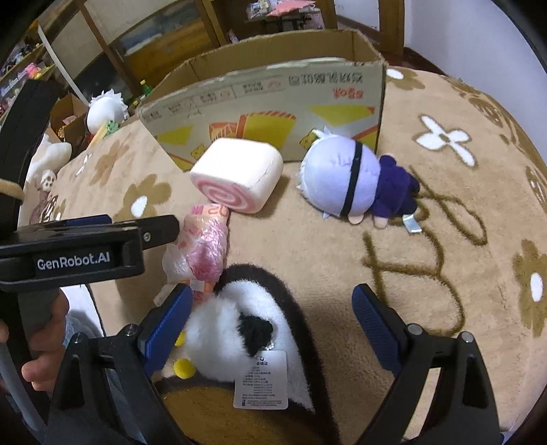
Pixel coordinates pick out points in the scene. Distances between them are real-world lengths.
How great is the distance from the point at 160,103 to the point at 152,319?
185mm

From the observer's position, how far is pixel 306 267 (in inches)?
6.72

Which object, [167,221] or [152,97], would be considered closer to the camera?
[167,221]

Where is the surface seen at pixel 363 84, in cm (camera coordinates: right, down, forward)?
(6.9, -10.8, 12.2)

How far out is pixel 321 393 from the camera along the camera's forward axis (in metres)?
0.123

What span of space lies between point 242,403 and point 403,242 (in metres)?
0.181

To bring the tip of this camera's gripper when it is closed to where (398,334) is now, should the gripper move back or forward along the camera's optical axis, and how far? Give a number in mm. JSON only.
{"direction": "back", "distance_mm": 65}

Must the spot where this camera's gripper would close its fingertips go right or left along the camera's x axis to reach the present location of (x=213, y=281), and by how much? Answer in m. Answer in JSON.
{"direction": "left", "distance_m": 0.052}

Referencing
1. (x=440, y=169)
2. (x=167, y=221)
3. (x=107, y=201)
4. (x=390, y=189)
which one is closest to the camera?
(x=167, y=221)

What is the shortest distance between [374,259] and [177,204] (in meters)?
0.222

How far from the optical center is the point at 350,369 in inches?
4.97

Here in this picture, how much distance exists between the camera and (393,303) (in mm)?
139

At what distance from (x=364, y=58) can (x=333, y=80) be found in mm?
93

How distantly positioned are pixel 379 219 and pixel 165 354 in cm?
17.5

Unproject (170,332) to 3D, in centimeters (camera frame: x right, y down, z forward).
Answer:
(-4.6, 4.7, 7.9)

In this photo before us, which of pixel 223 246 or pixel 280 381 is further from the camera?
pixel 223 246

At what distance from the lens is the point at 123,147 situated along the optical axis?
14.22 inches

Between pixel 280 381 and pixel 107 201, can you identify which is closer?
pixel 280 381

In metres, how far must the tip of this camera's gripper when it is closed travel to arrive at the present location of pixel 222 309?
0.043

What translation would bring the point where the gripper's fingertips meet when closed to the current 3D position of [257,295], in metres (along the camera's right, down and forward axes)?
(-0.014, 0.020, 0.041)

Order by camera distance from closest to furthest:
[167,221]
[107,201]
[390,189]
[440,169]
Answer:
1. [167,221]
2. [390,189]
3. [440,169]
4. [107,201]

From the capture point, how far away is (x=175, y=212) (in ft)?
0.761

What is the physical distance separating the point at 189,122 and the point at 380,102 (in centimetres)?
17.6

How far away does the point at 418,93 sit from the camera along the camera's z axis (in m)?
0.229

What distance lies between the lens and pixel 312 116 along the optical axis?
0.162 meters

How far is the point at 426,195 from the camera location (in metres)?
0.164

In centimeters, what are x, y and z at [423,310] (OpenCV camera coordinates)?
(12.0, 6.6, 12.7)
